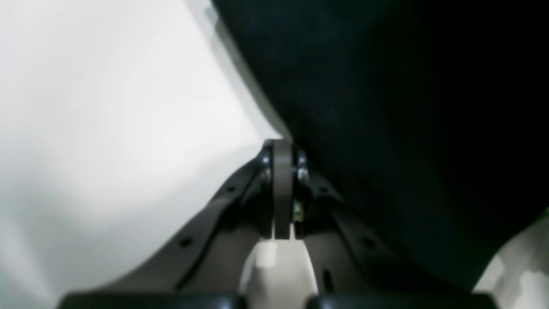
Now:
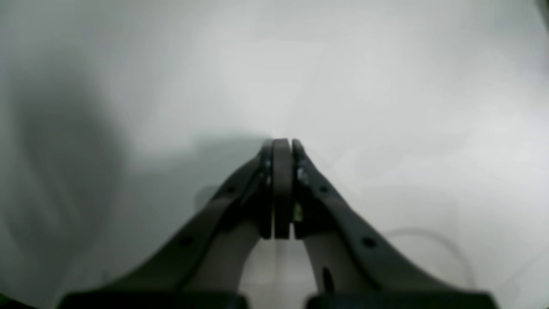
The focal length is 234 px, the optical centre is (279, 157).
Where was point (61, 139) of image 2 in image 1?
out of view
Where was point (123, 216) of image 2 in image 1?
out of view
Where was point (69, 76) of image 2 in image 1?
out of view
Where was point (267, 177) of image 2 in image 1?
on the gripper
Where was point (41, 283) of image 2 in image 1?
out of view
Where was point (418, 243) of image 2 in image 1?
out of view
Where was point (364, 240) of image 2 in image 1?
on the gripper
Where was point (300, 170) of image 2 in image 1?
on the gripper
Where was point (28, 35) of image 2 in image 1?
out of view
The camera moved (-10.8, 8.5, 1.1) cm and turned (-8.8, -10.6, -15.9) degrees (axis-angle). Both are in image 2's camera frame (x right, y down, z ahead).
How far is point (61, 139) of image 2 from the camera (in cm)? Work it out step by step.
In image 1: out of view, so can't triangulate
Depth ≈ 15.1 cm
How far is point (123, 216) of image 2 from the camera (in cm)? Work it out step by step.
In image 1: out of view, so can't triangulate
Depth ≈ 15.2 cm
